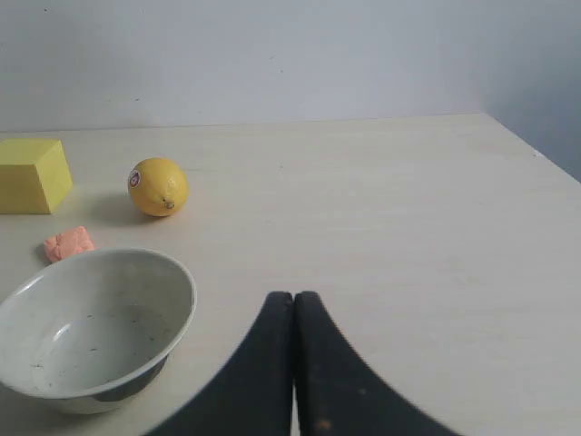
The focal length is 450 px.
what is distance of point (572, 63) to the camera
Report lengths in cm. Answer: 70.1
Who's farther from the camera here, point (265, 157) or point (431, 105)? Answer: point (431, 105)
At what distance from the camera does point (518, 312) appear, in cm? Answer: 35.9
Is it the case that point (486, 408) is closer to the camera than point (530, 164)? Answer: yes
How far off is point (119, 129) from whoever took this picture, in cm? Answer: 67.9
